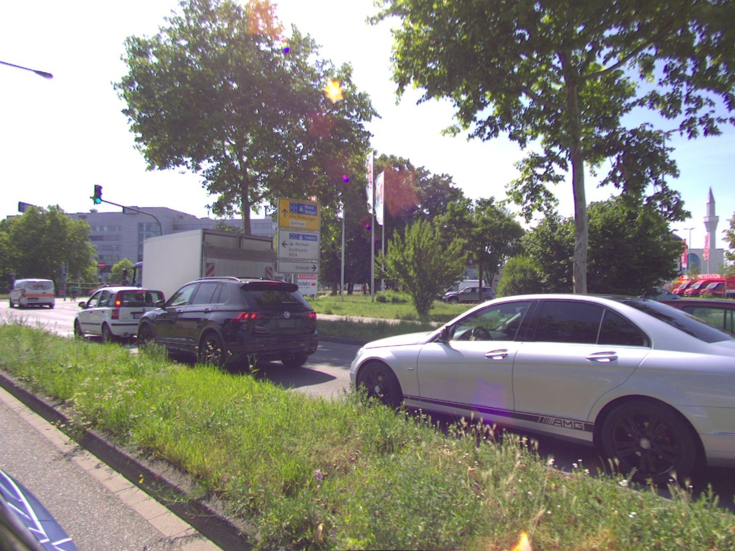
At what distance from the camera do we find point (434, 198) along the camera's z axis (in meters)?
78.2

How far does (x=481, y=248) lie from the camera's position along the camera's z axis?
28.4m

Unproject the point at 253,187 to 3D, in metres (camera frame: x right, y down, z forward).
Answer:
(-5.75, -4.34, 23.46)

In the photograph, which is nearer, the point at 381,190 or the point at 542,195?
the point at 542,195

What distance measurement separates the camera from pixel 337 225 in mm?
20262

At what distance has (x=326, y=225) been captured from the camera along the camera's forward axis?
21910 millimetres

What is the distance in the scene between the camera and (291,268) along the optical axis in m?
18.3

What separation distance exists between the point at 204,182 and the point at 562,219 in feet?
52.1

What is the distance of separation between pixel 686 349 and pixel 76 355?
883 centimetres

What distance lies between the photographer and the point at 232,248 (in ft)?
47.1

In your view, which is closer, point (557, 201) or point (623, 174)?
point (623, 174)

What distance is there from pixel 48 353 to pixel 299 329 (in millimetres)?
4395

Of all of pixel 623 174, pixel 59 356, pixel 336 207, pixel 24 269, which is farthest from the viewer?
pixel 24 269

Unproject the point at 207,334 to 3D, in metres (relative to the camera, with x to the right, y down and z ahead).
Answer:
(-2.72, 0.99, 7.94)

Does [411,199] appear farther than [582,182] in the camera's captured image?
Yes

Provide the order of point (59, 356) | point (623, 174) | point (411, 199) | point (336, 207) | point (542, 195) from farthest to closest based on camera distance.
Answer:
point (411, 199) → point (336, 207) → point (542, 195) → point (623, 174) → point (59, 356)

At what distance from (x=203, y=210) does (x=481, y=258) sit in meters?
16.1

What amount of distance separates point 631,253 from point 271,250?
13.0 meters

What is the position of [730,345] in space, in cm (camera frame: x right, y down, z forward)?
(252, 47, 308)

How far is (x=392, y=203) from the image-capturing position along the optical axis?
5762 cm

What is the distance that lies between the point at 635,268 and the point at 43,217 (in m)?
93.8

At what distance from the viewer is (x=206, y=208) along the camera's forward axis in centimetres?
2047

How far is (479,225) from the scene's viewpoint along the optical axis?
29268 mm
